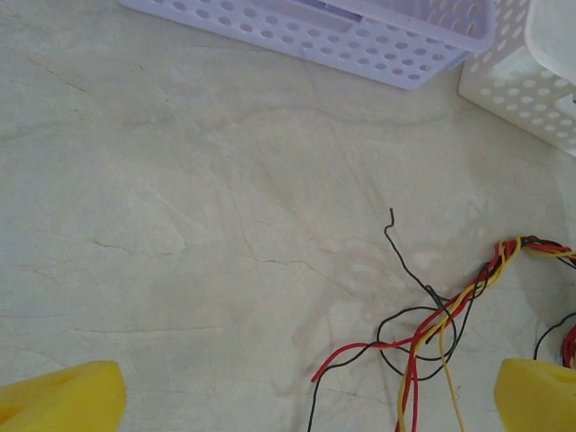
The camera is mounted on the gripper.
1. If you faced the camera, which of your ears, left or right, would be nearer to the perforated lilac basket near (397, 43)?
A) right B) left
B) left
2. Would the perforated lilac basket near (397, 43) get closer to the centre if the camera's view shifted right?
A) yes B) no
A) yes
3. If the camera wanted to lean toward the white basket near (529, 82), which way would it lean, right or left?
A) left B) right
B) right
